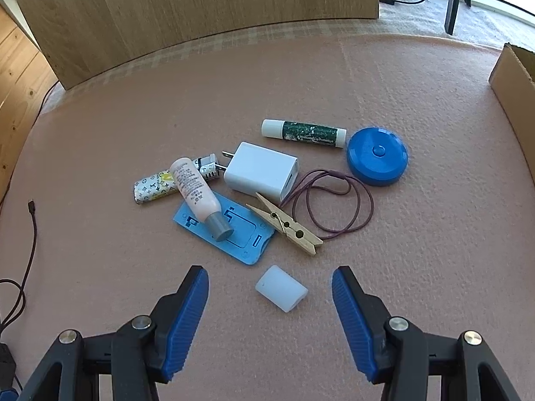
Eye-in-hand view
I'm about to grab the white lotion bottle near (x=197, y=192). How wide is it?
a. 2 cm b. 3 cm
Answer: a
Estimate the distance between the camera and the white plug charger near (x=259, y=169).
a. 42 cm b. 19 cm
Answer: b
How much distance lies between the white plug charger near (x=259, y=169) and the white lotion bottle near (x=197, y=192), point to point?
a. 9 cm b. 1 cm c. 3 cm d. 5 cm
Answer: d
